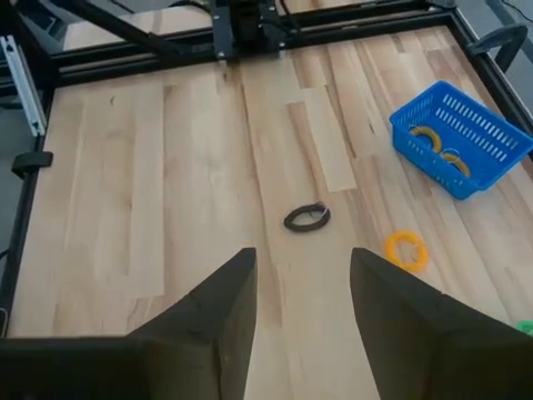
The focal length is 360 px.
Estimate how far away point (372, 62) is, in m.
0.623
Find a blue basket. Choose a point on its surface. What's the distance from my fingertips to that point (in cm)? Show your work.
Where the fingertips would meet: at (307, 263), depth ≈ 10.9 cm
Blue basket: at (462, 136), depth ≈ 52.5 cm
Ahead = object depth − fingertip depth = 52.5 − 10.9 = 41.6 cm
Right of the fingertips ≈ 26.9 cm
Down from the fingertips ≈ -11.6 cm
Total distance = √(ahead² + right² + down²) = √(41.6² + 26.9² + (-11.6)²) = 50.9 cm
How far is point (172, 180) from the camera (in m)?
0.528
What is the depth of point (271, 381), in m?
0.392
